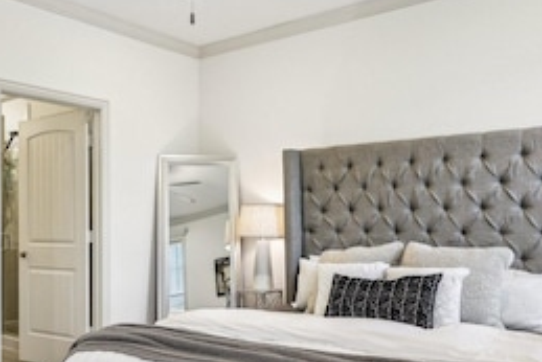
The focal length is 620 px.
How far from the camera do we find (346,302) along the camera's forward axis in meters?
3.16

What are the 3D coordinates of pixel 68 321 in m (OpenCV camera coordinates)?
(-1.58, 1.09, 4.55)

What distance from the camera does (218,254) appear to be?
483 centimetres

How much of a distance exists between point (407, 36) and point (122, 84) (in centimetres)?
206

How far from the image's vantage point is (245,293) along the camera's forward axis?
173 inches

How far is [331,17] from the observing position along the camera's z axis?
4546 millimetres

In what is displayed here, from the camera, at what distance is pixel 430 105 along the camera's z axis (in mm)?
4098

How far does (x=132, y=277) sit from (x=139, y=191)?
26.3 inches

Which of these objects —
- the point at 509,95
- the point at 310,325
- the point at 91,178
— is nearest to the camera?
the point at 310,325

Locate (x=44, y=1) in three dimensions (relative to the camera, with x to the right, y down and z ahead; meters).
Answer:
(-1.51, -1.18, 4.06)

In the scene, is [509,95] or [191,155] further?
[191,155]

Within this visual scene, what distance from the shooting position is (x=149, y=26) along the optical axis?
15.6 feet

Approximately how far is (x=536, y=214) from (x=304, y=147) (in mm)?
1688

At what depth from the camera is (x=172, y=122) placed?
5058 mm

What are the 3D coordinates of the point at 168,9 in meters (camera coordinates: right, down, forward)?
(-0.75, -1.20, 4.44)

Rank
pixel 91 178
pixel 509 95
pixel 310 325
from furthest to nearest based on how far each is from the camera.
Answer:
pixel 91 178, pixel 509 95, pixel 310 325

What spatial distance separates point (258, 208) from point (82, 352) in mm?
2179

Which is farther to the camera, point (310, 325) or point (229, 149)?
point (229, 149)

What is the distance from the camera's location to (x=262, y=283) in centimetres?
449

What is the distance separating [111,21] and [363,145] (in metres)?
2.03

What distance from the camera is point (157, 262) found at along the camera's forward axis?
4750mm

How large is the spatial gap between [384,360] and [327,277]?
4.37 ft
